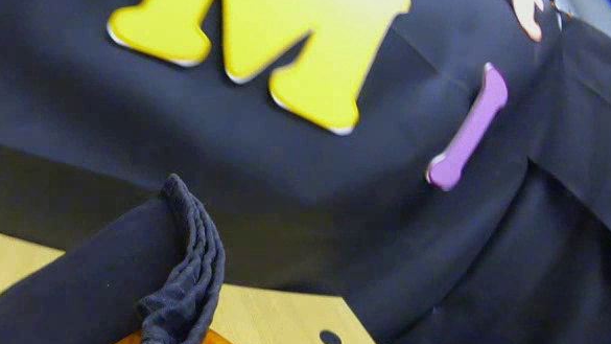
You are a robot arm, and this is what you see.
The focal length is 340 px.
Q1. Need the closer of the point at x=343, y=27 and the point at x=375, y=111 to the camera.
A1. The point at x=343, y=27.

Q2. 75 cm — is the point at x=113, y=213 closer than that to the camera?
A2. Yes.

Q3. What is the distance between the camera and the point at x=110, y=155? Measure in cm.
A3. Approximately 32.4 cm.

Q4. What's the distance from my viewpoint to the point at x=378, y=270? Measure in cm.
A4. Approximately 61.5 cm.

